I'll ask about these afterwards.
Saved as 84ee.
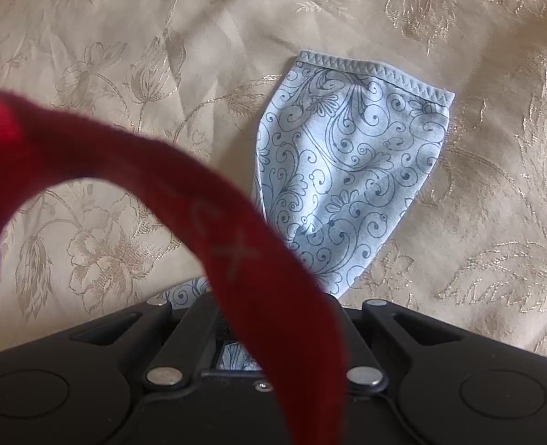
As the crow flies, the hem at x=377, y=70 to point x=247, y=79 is 78 millimetres.
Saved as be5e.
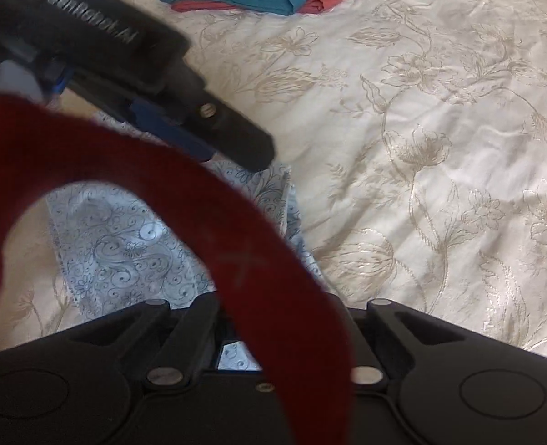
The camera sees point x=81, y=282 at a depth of 237 millimetres.
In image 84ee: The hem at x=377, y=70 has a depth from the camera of 170 millimetres.
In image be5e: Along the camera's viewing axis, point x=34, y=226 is 285 millimetres out.
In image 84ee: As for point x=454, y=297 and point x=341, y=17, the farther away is point x=341, y=17.
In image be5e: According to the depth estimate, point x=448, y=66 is 287 millimetres from the camera.
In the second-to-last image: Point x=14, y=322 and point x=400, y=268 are 272 millimetres apart.
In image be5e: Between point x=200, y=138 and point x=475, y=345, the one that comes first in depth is point x=475, y=345.
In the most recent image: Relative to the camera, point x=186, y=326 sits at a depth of 80 millimetres.
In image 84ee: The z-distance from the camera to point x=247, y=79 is 195 millimetres.
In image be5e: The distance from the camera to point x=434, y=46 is 308 millimetres.
